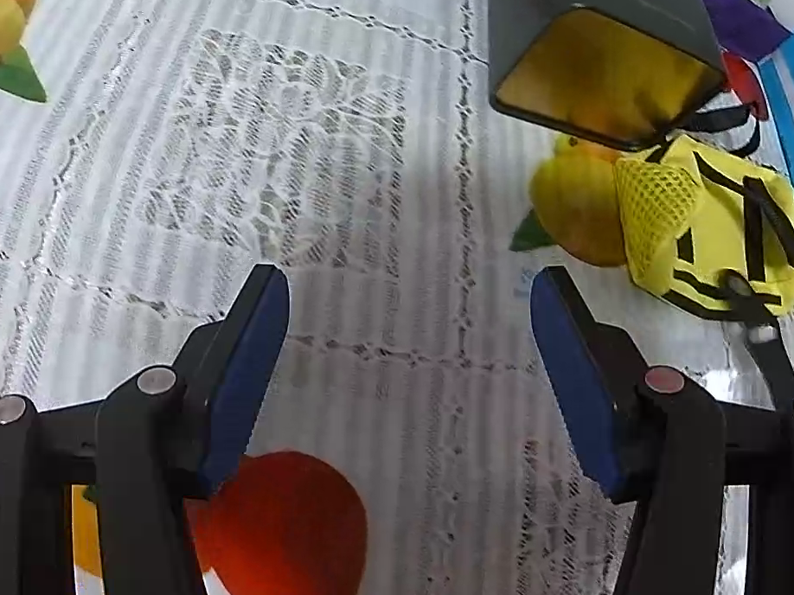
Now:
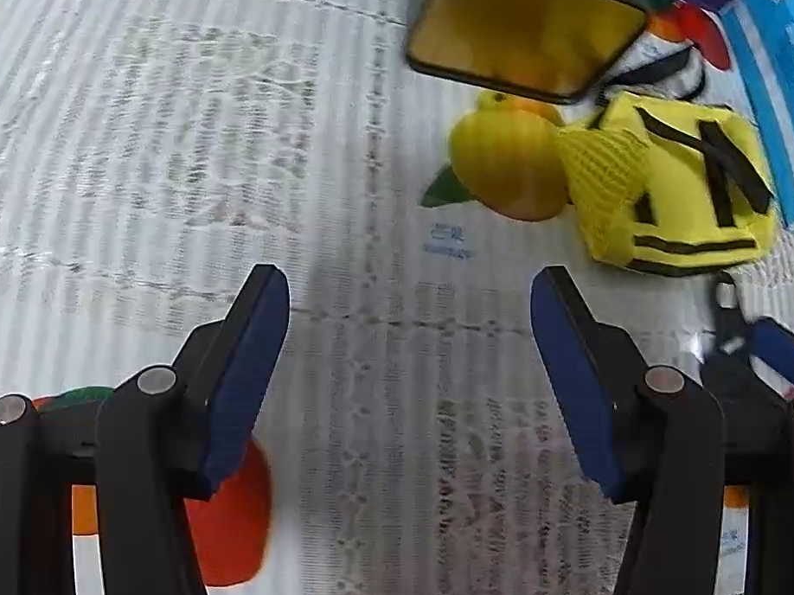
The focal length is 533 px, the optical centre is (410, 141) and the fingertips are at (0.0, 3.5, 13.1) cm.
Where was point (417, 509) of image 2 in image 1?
[498, 544]
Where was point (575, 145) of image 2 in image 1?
[630, 174]
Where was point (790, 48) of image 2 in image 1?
out of view
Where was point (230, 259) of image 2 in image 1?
[329, 303]
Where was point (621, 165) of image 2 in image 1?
[668, 197]
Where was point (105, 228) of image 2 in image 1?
[190, 264]
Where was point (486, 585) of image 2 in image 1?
out of view
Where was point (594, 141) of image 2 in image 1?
[647, 172]
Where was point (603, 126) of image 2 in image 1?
[657, 161]
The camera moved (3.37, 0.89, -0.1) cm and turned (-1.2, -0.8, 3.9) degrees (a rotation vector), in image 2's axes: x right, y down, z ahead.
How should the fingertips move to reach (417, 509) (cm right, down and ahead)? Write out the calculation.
Match in image 1: (498, 544)
Lens distortion: too large to triangulate
Depth ≈ 12.3 cm
Right of the camera ≈ 0.2 cm
Down from the camera ≈ 10.3 cm
From the fingertips = (right, down, depth) - fingertips = (0.2, 10.3, 12.3) - (0.0, 3.5, 13.1) = (0.2, 6.8, -0.8) cm
Between the fingers? no
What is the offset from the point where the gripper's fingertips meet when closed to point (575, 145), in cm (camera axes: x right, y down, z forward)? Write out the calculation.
Match in image 1: (630, 174)
Lens distortion: too large to triangulate
Depth ≈ 18.8 cm
Right of the camera ≈ 6.0 cm
Down from the camera ≈ 0.1 cm
From the fingertips = (right, down, depth) - fingertips = (6.0, 0.1, 18.8) - (0.0, 3.5, 13.1) = (6.0, -3.4, 5.7) cm
Between the fingers? no
